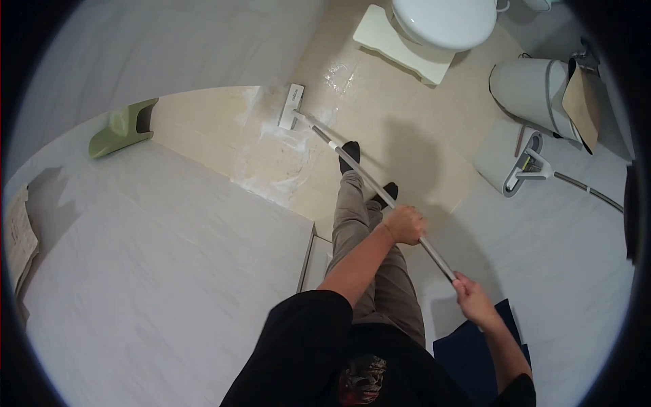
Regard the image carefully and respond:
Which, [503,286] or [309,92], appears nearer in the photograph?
[503,286]

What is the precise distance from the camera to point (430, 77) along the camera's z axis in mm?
607

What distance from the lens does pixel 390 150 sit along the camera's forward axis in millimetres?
968

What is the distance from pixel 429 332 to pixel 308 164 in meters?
1.065

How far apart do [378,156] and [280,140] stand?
500mm

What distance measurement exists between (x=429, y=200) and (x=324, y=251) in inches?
26.60

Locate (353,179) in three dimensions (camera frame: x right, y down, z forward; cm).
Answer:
(14.2, -15.5, 95.4)

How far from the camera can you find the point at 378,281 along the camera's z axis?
626 mm

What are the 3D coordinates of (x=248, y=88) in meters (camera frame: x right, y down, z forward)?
(-0.377, -0.631, 0.871)

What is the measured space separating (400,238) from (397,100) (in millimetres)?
699

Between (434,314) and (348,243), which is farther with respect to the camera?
(434,314)

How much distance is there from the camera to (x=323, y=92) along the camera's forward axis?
85.7 centimetres

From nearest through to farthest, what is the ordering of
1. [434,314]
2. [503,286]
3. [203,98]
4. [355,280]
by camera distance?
[355,280], [503,286], [434,314], [203,98]

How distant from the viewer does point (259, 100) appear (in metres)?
0.903

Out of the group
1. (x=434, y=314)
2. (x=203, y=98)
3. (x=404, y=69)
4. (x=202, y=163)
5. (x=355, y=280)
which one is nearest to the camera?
(x=355, y=280)

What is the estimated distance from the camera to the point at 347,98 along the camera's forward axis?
2.809 ft

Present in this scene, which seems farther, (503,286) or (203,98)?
(203,98)

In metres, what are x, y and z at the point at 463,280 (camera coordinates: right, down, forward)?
(0.318, 0.150, 0.372)

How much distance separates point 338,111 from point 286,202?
0.590 metres

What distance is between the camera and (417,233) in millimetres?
455

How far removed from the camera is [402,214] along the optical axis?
18.49 inches

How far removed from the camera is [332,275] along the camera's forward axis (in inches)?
13.86

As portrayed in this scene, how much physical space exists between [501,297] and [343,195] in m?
0.815
